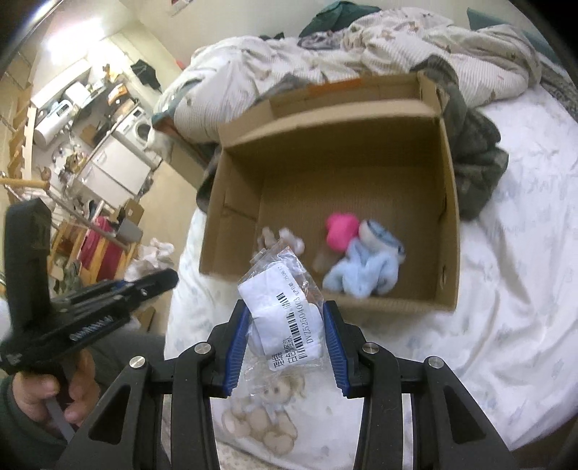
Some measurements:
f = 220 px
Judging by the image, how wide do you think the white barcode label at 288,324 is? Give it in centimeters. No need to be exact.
3
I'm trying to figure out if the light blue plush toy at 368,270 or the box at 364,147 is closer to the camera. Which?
light blue plush toy
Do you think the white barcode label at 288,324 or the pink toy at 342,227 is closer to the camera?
white barcode label
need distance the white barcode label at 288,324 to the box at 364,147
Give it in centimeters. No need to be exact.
23
